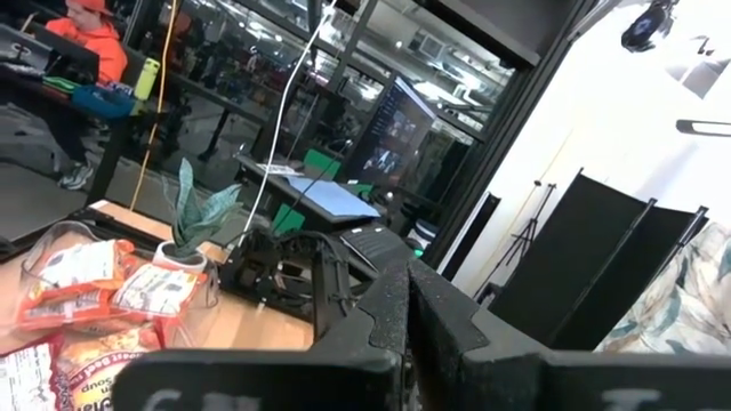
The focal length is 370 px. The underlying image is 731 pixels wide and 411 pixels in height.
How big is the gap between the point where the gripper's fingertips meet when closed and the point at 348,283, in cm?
38.4

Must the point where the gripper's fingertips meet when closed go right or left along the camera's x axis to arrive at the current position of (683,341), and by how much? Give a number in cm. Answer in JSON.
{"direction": "right", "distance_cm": 175.2}

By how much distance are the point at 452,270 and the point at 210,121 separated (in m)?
2.72

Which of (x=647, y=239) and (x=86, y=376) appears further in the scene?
(x=647, y=239)

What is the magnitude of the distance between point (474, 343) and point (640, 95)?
13.004ft

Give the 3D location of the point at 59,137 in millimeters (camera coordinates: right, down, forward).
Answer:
(-2093, -485, 2477)

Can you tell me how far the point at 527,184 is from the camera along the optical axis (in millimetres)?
3348

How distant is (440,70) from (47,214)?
3293 millimetres

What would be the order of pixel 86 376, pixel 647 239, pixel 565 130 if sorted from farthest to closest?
1. pixel 565 130
2. pixel 647 239
3. pixel 86 376

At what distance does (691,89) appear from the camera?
9.981ft

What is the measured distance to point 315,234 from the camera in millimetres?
547

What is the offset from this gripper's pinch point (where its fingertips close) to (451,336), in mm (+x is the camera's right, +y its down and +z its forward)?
(4, 3, -46)

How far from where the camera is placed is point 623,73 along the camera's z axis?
3104mm

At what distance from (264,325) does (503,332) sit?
2.592ft

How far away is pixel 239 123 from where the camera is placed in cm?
357.7

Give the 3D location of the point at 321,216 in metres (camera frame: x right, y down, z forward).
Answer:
(-0.157, 0.024, 1.230)

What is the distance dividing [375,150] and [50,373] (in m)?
0.97

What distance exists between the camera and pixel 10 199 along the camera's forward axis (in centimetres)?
203.6

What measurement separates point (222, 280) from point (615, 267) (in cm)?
288.4

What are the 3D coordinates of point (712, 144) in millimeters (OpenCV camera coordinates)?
(2490, -470, 2655)

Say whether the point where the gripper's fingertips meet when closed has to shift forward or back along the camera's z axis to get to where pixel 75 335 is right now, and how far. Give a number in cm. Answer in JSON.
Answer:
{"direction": "forward", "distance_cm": 35.5}

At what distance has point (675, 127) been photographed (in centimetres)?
290.7

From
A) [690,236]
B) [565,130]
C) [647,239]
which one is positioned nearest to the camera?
[690,236]

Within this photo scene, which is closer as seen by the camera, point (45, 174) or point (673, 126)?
point (45, 174)

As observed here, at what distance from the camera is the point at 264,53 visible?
3443 mm

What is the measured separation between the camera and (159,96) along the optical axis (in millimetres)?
2331

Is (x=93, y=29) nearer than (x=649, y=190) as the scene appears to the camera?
Yes
